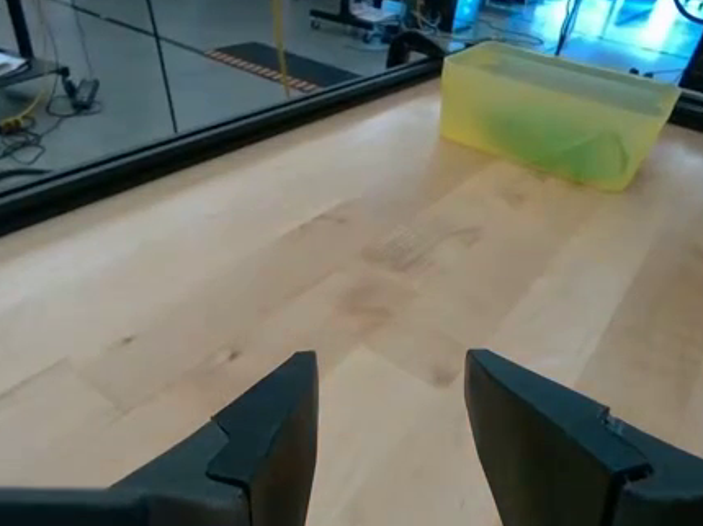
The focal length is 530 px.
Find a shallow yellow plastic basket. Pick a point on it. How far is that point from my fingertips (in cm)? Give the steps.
Where the fingertips would meet: at (388, 380), depth ≈ 11.0 cm
Shallow yellow plastic basket: at (551, 111), depth ≈ 42.4 cm
Forward = object depth − fingertip depth = 42.4 − 11.0 = 31.4 cm
Right of the fingertips ≈ 16.1 cm
Down from the fingertips ≈ -16.1 cm
Distance = √(forward² + right² + down²) = √(31.4² + 16.1² + (-16.1)²) = 38.8 cm
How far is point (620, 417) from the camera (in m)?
0.241
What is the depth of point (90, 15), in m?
3.766
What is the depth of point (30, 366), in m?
0.233
